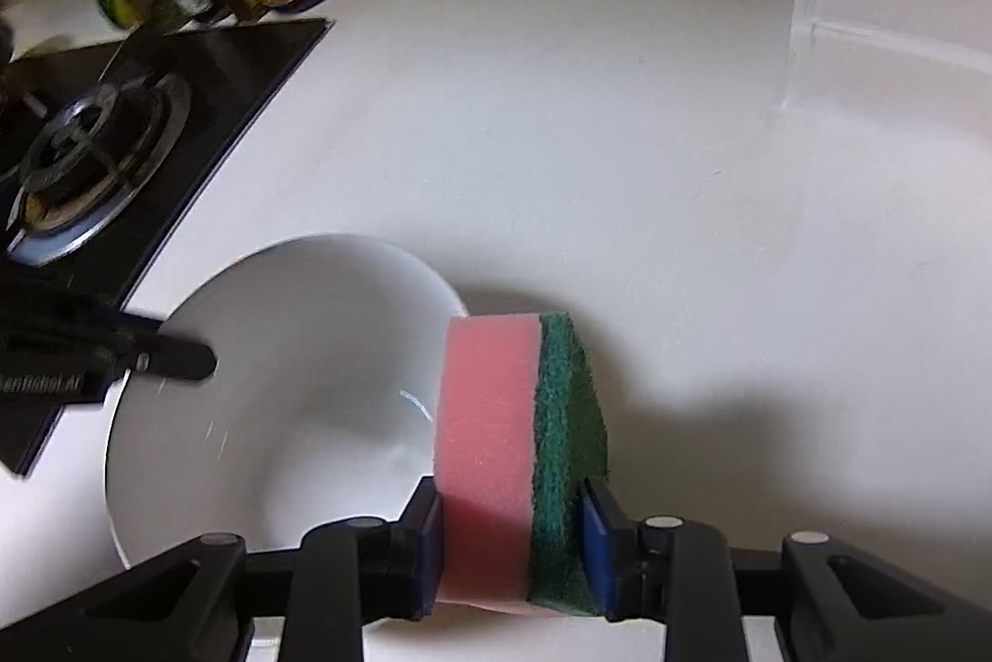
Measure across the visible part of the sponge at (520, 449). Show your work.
True size ≈ 6.2 cm
Opposite edges: (520, 315), (520, 610)
Size in the image = 610 - 315 = 295 px
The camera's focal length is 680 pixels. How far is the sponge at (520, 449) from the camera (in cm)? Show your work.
Distance = focal length · true size / size in the image = 680 · 6.2 / 295 = 14.3 cm
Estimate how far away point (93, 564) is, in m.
0.28
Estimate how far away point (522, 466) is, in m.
0.13
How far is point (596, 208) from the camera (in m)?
0.32
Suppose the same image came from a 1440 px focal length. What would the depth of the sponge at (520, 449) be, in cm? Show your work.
Distance = focal length · true size / size in the image = 1440 · 6.2 / 295 = 30.3 cm
